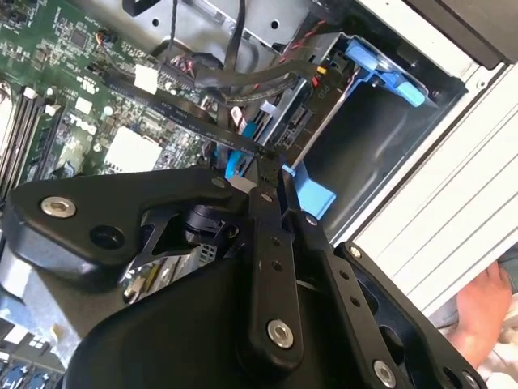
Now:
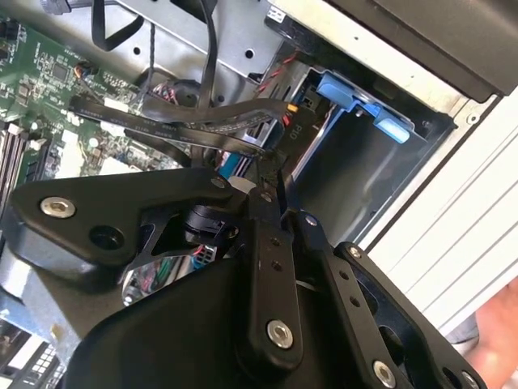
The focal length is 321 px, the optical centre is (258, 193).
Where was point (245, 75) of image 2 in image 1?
[269, 45]
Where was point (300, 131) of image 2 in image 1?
[328, 91]
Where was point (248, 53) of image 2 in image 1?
[273, 23]
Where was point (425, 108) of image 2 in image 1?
[441, 72]
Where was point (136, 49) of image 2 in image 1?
[155, 20]
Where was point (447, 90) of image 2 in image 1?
[462, 56]
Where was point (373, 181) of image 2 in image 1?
[383, 148]
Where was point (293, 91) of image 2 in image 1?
[321, 57]
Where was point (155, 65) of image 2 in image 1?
[174, 37]
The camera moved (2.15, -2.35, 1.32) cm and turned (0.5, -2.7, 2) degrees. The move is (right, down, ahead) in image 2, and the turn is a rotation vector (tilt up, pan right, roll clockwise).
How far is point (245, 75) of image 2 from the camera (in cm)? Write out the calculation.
In image 1: (269, 45)
Lens distortion: small
Without the rotation = (269, 45) rotated by (-0.5, 2.7, -2) degrees = (279, 47)
Disparity in x = 279 - 245 = 34 px
Pixels from centre = 279 - 258 = 21 px
Depth = (focal length · move right - pixels from centre · move ahead) / disparity = (321 · 2.15 - 21 · 1.32) / 34 = (690.15 - 27.72) / 34 = 662.43 / 34 = 19.5 cm
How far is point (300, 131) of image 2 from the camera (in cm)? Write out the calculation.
In image 1: (328, 91)
Lens distortion: small
Without the rotation = (328, 91) rotated by (-0.5, 2.7, -2) degrees = (340, 90)
Disparity in y = 90 - 131 = -41 px
Pixels from centre = 90 - 193 = -103 px
Depth = (focal length · move down - pixels from centre · move ahead) / disparity = (321 · (-2.35) - (-103) · 1.32) / (-41) = (-754.35 - (-135.96)) / (-41) = -618.39 / (-41) = 15.1 cm
